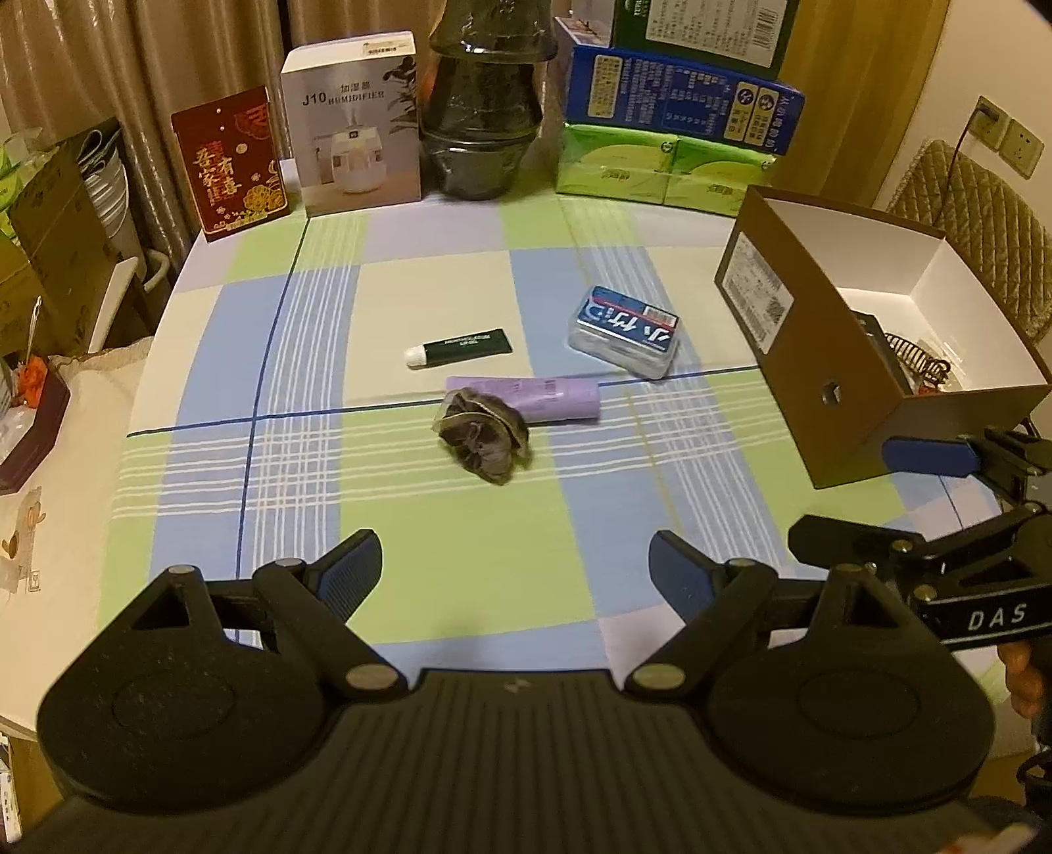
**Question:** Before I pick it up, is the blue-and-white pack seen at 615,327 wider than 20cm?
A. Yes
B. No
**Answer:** B.

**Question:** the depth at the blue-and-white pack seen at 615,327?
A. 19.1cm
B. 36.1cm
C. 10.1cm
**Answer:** B.

